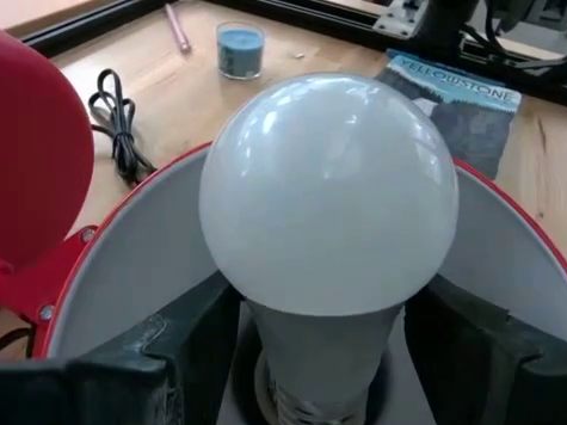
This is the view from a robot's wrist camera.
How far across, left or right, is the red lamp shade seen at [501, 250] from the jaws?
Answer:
right by 55 mm
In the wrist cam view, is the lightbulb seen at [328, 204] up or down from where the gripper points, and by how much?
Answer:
up by 35 mm
